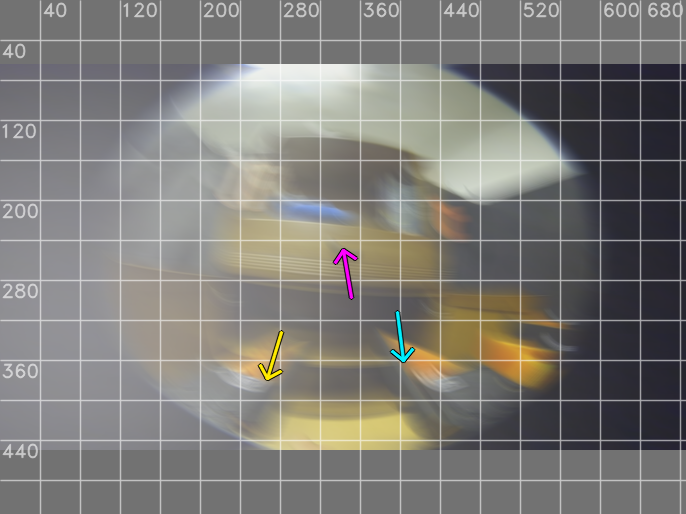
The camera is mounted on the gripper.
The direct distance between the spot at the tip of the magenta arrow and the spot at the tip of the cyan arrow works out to 215 millimetres.
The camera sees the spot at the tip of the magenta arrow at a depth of 284 millimetres.
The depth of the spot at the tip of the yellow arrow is 73 millimetres.
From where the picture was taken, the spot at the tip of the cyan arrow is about 97 millimetres away.
